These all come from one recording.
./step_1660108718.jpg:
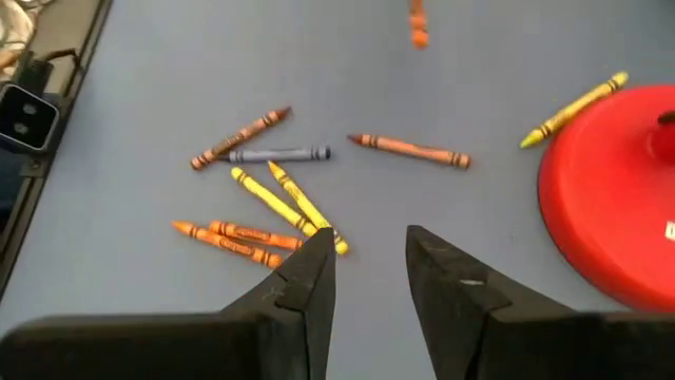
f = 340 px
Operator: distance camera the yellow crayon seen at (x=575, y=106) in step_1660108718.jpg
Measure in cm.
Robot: About 23.9cm from the camera.
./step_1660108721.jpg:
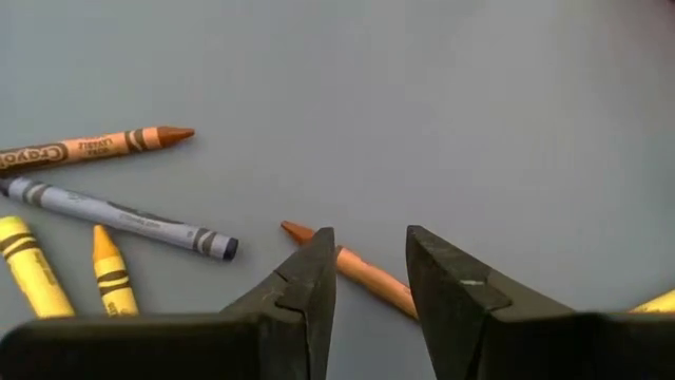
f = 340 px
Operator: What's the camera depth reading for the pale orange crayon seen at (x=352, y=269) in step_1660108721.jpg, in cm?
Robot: Maybe 12.8cm.
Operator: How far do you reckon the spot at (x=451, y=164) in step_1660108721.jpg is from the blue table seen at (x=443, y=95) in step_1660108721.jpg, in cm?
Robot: ~4.1cm
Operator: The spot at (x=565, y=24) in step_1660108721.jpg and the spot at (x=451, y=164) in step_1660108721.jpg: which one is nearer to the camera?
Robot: I'd say the spot at (x=451, y=164) in step_1660108721.jpg.
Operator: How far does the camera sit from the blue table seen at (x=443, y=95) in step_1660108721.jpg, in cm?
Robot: The blue table seen at (x=443, y=95) in step_1660108721.jpg sits about 17.8cm away.
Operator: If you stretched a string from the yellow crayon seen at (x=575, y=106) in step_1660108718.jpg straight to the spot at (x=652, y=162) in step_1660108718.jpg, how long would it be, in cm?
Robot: It's about 6.0cm.
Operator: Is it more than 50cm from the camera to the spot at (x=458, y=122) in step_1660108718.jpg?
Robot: nope
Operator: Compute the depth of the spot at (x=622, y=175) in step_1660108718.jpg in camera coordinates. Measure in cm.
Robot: I'd say 20.2cm.
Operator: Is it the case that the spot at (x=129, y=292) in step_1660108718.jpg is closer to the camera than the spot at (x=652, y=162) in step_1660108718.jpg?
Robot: nope
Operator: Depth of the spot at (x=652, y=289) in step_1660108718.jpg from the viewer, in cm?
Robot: The depth is 18.3cm.
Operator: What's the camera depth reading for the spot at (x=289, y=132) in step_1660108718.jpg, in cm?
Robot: Estimated at 27.5cm.
